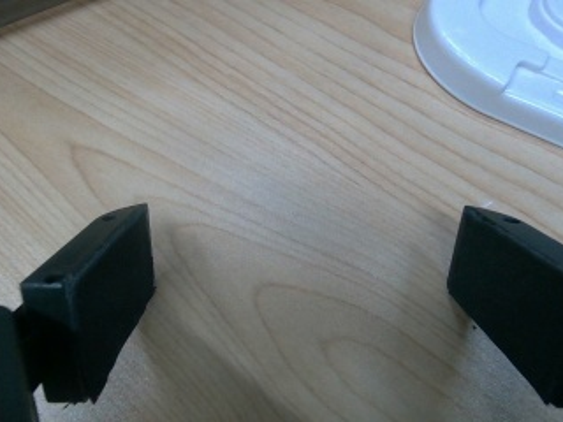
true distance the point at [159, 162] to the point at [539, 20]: 14.3 cm.
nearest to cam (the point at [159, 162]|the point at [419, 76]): The point at [159, 162].
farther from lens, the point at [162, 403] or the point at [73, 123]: The point at [73, 123].
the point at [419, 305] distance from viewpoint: 10.0 cm.
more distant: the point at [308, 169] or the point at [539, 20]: The point at [539, 20].
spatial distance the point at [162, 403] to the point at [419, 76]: 13.2 cm.
